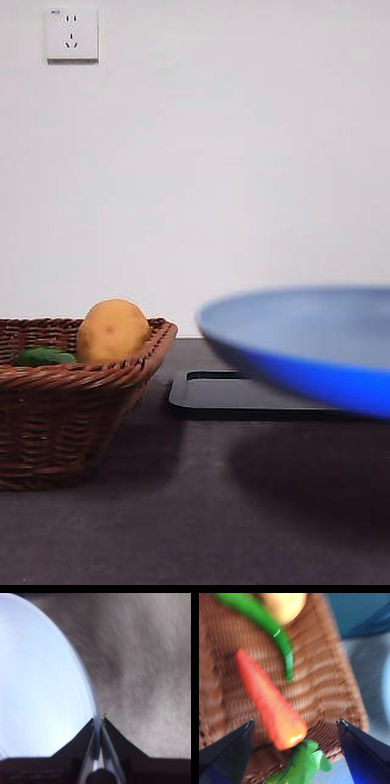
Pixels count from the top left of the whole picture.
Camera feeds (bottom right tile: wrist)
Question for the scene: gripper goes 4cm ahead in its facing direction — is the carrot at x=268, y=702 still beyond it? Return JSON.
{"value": true}
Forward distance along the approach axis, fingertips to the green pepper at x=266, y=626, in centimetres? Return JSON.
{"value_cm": 14.5}
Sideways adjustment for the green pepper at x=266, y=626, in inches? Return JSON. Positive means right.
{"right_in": -1.6}
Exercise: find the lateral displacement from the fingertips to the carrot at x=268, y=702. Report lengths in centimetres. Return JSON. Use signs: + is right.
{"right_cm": -3.2}
